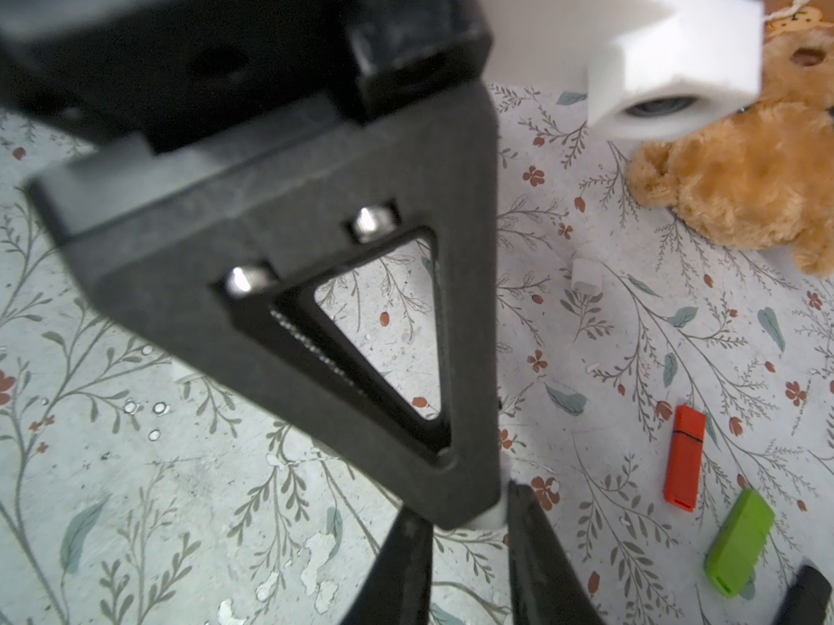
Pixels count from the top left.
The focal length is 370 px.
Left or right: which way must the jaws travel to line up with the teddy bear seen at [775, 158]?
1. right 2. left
1. right
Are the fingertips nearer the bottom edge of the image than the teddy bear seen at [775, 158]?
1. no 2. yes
2. yes
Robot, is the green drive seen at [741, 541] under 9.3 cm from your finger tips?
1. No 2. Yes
1. No
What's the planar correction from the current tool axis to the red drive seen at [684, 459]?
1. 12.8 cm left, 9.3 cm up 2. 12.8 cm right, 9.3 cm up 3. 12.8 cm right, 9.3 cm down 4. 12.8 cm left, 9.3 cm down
3. 12.8 cm right, 9.3 cm down
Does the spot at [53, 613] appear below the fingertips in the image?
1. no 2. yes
2. yes
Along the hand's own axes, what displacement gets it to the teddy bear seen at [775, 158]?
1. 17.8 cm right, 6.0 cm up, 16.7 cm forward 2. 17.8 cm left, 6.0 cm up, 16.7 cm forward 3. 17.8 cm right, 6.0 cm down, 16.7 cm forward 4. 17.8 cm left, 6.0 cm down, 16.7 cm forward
1. 17.8 cm right, 6.0 cm up, 16.7 cm forward
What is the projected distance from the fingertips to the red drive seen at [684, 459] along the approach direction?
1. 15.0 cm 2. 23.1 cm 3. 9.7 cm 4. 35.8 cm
3. 9.7 cm
